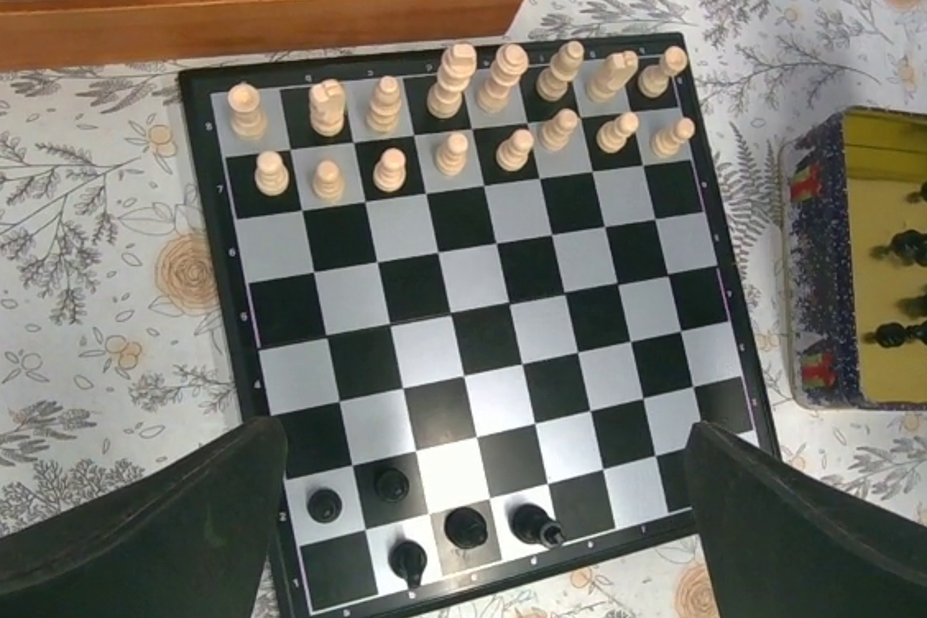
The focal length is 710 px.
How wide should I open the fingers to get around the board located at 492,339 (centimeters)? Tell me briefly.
27.6 centimetres or so.

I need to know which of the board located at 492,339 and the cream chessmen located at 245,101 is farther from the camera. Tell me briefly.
That would be the board.

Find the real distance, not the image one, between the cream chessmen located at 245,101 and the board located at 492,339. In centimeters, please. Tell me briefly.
Approximately 16.2 centimetres.

